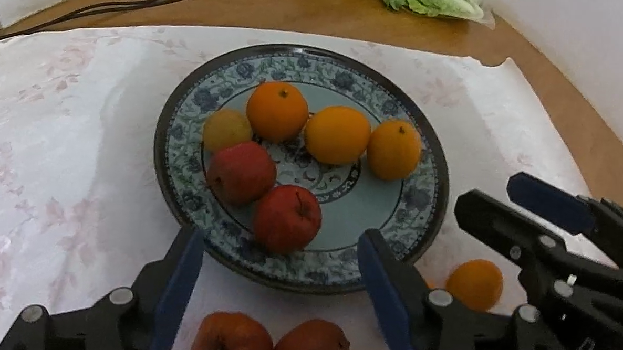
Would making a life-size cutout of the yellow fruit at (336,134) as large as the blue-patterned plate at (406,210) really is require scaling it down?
no
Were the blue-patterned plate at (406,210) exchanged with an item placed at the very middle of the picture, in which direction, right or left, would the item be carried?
right
